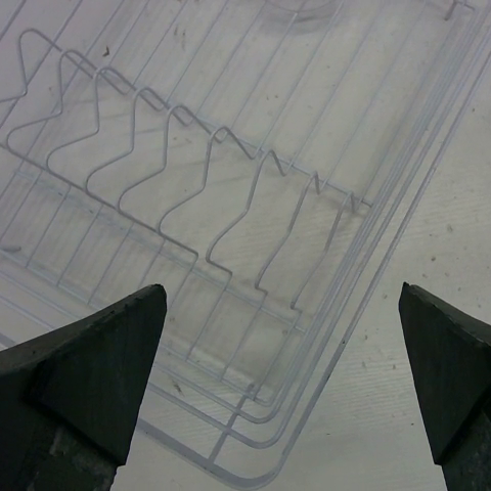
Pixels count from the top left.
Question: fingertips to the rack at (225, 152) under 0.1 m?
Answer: no

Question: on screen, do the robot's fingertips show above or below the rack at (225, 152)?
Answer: below

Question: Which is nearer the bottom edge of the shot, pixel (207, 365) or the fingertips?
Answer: pixel (207, 365)

